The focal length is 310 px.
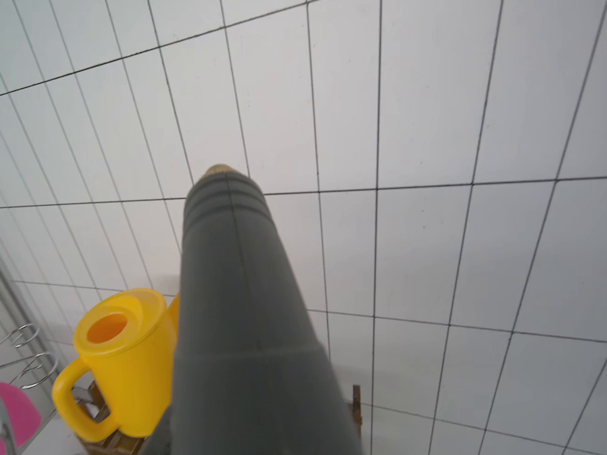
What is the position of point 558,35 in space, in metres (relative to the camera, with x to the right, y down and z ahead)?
(0.175, -0.126, 0.267)

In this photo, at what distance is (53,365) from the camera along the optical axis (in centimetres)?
64.7

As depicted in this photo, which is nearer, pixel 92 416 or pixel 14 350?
pixel 92 416

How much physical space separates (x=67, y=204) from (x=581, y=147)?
1.992ft

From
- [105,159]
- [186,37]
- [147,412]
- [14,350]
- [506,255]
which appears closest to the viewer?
[147,412]

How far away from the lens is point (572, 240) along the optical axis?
326mm

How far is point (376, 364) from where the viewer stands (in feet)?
1.455

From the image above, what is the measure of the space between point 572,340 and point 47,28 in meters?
0.659

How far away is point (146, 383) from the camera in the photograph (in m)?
0.264

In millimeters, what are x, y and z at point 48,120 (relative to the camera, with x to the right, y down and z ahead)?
(-356, -142, 376)

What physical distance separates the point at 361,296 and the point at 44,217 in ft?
1.733

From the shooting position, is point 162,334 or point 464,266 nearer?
point 162,334

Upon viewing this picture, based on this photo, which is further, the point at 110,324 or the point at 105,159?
the point at 105,159

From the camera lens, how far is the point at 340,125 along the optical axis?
318 mm

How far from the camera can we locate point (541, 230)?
1.074 ft

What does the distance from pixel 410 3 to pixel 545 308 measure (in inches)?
11.73

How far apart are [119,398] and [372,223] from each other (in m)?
0.308

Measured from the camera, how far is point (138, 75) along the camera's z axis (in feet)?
1.081

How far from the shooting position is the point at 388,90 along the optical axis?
0.299m

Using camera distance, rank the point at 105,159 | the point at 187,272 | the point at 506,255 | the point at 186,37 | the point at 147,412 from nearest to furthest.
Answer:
the point at 187,272
the point at 147,412
the point at 186,37
the point at 506,255
the point at 105,159

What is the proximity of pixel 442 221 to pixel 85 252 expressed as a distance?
1.740 ft

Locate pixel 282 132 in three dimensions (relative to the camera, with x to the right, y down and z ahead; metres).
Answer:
(-0.024, -0.092, 0.330)

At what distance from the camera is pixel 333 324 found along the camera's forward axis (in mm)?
428
